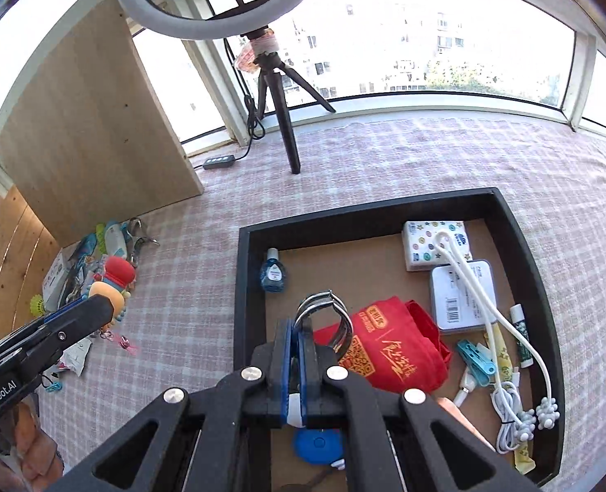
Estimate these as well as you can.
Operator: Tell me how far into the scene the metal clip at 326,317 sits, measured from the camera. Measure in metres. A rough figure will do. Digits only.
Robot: 0.26
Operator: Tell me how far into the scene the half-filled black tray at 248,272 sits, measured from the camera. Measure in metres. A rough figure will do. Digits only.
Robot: 0.26
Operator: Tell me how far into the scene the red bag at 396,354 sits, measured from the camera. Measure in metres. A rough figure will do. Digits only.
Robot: 0.18
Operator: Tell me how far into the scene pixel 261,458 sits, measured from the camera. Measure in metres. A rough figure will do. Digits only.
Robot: 0.17
